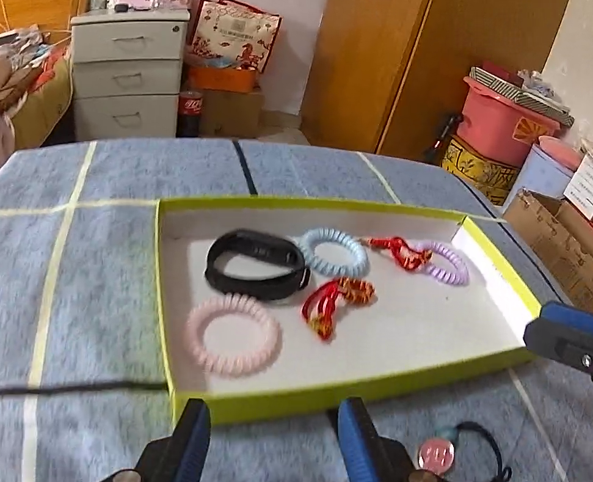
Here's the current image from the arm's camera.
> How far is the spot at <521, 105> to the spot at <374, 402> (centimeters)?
approximately 106.4 cm
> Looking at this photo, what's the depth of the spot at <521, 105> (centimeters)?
approximately 90.4 cm
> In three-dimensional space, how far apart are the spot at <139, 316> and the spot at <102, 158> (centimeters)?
approximately 21.0 cm
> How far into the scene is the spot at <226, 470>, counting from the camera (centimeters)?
approximately 14.4 cm
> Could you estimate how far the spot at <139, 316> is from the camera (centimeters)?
approximately 20.1 cm
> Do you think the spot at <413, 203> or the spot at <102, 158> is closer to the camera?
the spot at <102, 158>
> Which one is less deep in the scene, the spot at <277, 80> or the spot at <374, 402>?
the spot at <374, 402>
